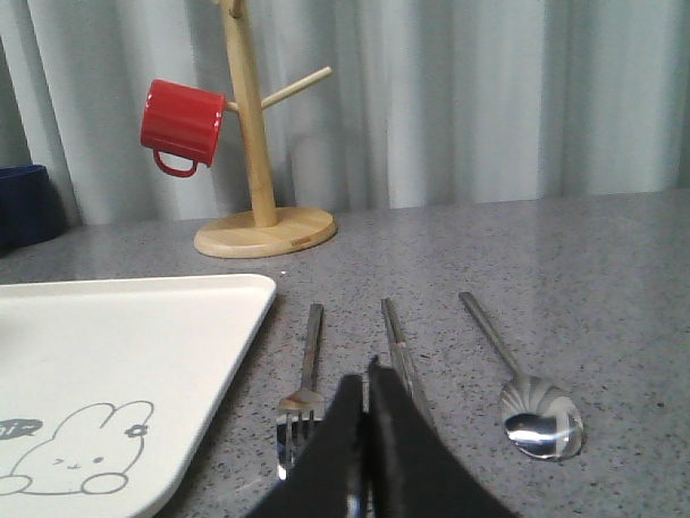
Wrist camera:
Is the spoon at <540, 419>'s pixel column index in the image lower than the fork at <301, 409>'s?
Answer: No.
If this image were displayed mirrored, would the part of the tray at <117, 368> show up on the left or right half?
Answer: Right.
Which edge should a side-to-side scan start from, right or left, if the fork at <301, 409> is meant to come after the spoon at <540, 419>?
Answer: Right.
